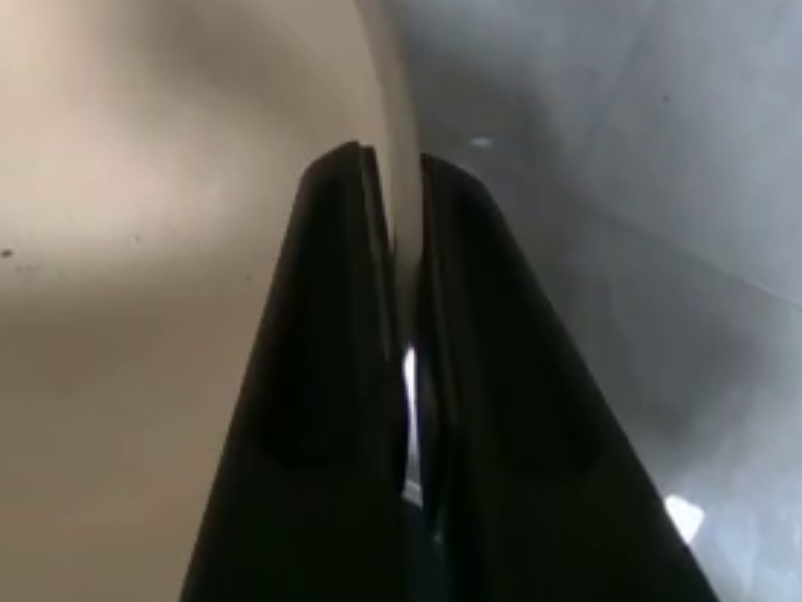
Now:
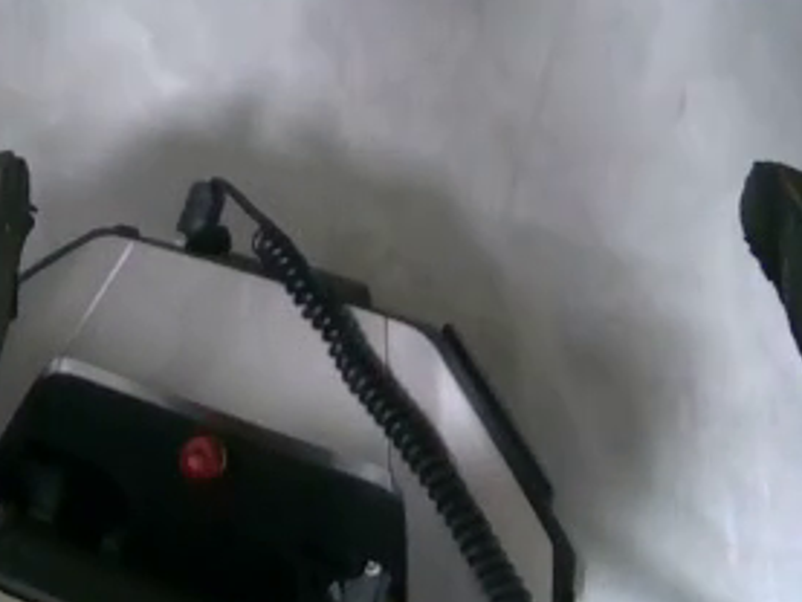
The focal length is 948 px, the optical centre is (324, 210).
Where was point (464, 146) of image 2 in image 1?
[532, 83]
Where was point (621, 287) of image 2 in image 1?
[689, 292]
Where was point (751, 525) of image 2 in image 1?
[774, 574]
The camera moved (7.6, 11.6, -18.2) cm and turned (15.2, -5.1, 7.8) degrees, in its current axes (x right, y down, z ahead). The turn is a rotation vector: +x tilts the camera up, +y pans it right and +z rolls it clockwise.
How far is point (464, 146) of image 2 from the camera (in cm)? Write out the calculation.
In image 1: (532, 83)
Lens distortion: small
Corrected for the turn = (532, 83) rotated by (-15.2, 5.1, -7.8) degrees = (619, 302)
Parallax in y = 302 − 146 = 156 px
Pixels from centre = 302 − 210 = 92 px
Depth = (focal length × move down − pixels from centre × move ahead) / parallax = (948 × 11.6 − 92 × (-18.2)) / 156 = (10996.8 − (-1674.4)) / 156 = 12671.2 / 156 = 81.2 cm
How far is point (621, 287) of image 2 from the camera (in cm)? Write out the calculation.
In image 1: (689, 292)
Lens distortion: small
Corrected for the turn = (689, 292) rotated by (-15.2, 5.1, -7.8) degrees = (840, 503)
Parallax in x = 840 − 621 = 219 px
Pixels from centre = 840 − 324 = 516 px
Depth = (focal length × move right − pixels from centre × move ahead) / parallax = (948 × 7.6 − 516 × (-18.2)) / 219 = (7204.8 − (-9391.2)) / 219 = 16596 / 219 = 75.8 cm
